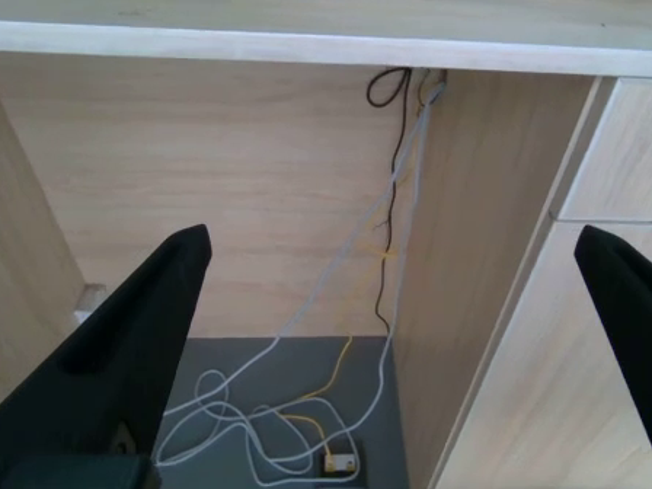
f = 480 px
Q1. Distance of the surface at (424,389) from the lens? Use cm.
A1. 88.6 centimetres.

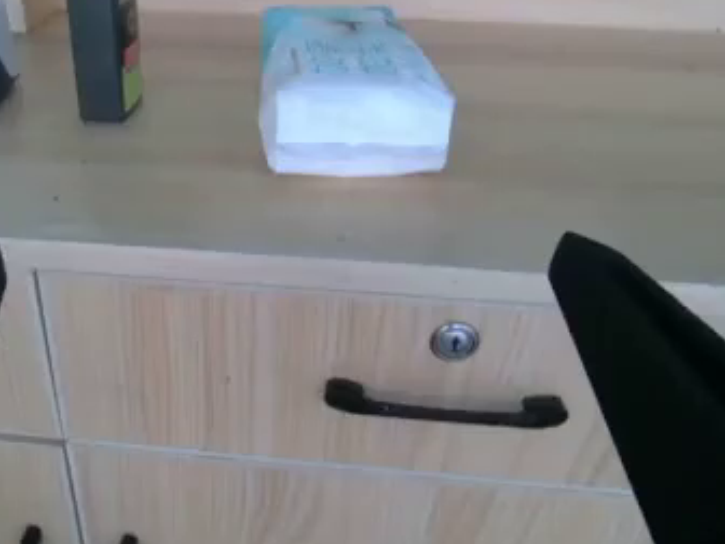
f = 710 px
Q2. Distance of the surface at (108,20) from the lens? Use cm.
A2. 45.3 centimetres.

